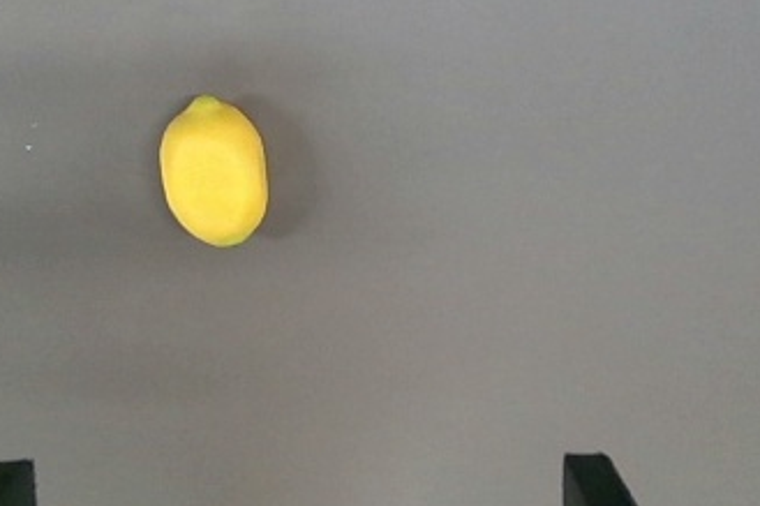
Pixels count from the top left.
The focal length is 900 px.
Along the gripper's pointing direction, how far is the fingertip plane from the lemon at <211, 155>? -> 14.0 inches
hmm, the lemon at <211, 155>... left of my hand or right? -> left
